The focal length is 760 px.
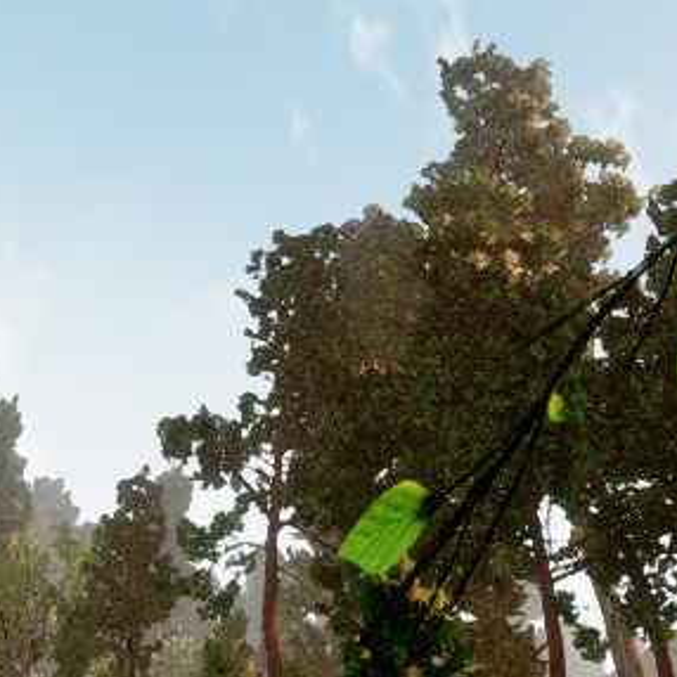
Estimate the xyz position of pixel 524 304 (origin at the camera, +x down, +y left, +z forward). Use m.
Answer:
(-1.74, -8.14, 35.51)

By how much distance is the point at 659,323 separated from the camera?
36135 millimetres

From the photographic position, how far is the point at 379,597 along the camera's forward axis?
1219 centimetres

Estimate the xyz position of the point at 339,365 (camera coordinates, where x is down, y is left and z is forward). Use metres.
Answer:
(1.34, 0.18, 43.05)

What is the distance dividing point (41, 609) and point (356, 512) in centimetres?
4395

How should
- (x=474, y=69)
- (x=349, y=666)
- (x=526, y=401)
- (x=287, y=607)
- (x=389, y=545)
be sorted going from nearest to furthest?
(x=389, y=545) < (x=349, y=666) < (x=526, y=401) < (x=474, y=69) < (x=287, y=607)

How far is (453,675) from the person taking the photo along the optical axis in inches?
482

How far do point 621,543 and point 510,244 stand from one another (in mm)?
15067

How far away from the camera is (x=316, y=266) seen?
4894 cm

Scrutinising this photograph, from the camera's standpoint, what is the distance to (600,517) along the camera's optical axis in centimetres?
2900

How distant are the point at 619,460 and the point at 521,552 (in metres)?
6.35

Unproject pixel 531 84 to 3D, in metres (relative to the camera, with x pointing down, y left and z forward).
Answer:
(-23.57, -17.29, 70.01)

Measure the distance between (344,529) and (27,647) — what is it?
143 ft

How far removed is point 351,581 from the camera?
35721mm

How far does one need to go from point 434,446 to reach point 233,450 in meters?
11.5

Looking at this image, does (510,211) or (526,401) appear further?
(510,211)

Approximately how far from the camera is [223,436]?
4190 cm

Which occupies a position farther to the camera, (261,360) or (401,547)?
(261,360)

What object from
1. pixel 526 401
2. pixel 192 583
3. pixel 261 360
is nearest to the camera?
pixel 526 401

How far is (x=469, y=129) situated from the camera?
61506mm

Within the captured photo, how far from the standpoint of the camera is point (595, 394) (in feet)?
103

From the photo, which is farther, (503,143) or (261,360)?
(503,143)

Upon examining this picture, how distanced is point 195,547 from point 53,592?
73.5ft
